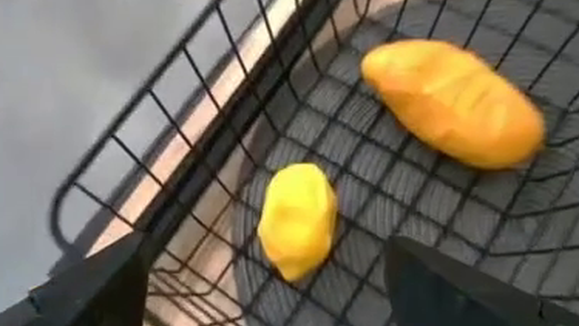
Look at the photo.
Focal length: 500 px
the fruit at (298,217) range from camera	291 mm
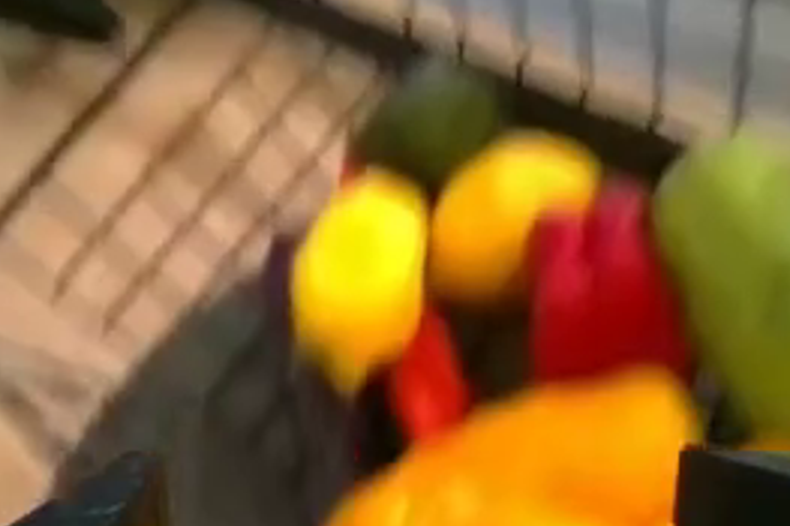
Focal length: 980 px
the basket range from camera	415 mm
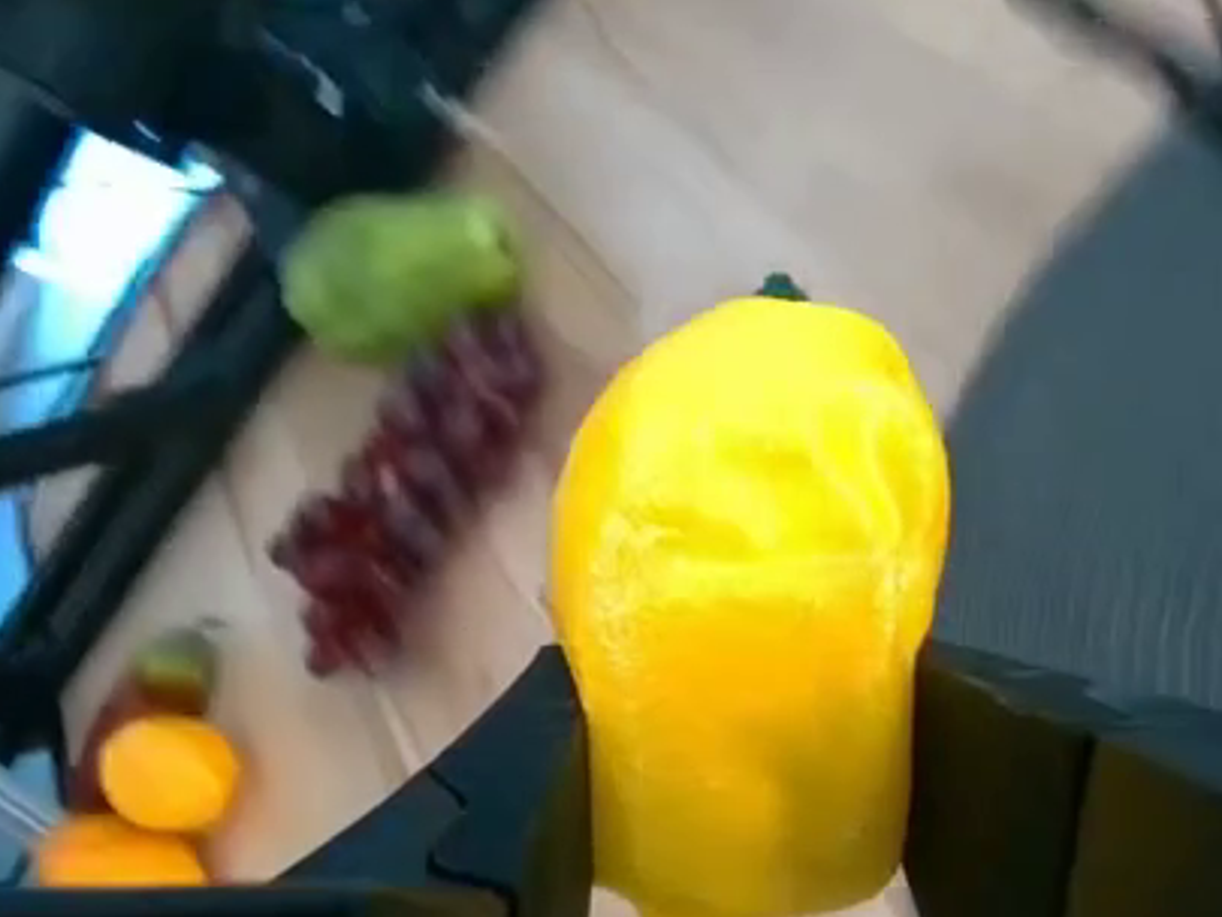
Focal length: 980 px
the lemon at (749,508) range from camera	89 mm
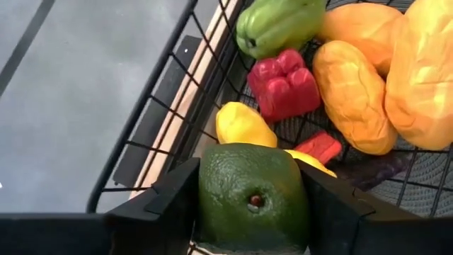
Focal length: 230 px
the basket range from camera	248 mm
